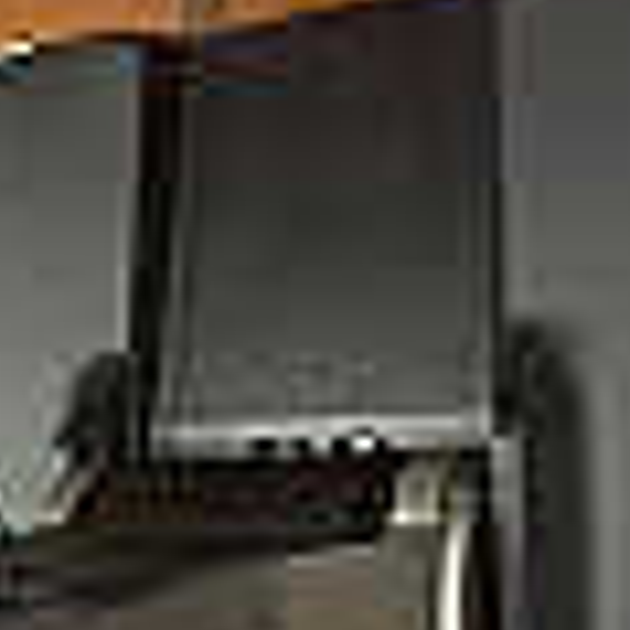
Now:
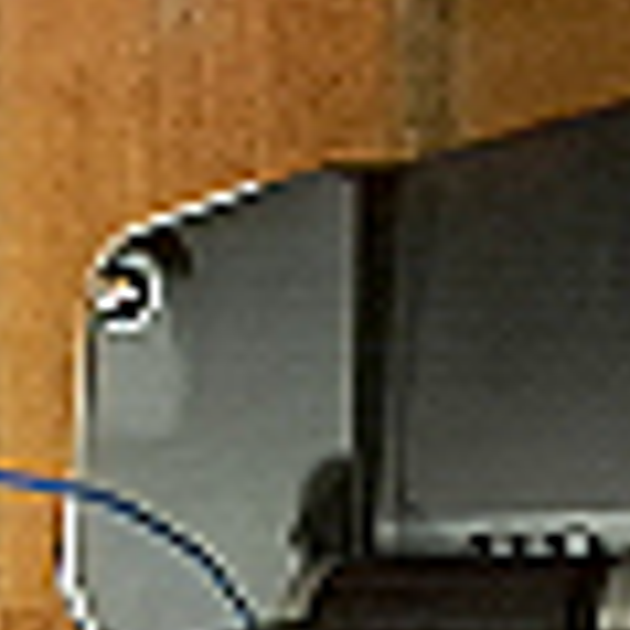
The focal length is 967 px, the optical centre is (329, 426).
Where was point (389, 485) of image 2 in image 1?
[167, 386]
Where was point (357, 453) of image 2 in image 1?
[133, 350]
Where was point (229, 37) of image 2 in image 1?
out of view
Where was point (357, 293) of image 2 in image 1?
[137, 173]
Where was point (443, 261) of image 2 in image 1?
[234, 146]
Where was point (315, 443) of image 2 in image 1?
[86, 338]
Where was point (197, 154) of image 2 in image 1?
out of view
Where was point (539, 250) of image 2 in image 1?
[337, 139]
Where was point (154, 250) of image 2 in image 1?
out of view
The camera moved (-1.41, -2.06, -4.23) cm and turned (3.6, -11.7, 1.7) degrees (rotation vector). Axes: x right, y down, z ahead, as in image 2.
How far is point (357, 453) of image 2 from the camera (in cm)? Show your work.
In image 1: (133, 350)
Lens distortion: small
Without the rotation = (133, 350) rotated by (-3.6, 11.7, -1.7) degrees = (332, 415)
Parallax in y = 415 - 453 = -38 px
Pixels from centre = 415 - 426 = -11 px
Depth = (focal length * move down - pixels from centre * move ahead) / parallax = (967 * (-2.06) - (-11) * (-4.23)) / (-38) = (-1992.02 - 46.53) / (-38) = -2038.55 / (-38) = 53.6 cm
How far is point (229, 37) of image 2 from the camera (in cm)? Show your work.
In image 1: out of view, so can't triangulate
Depth by eye ~ 97.3 cm
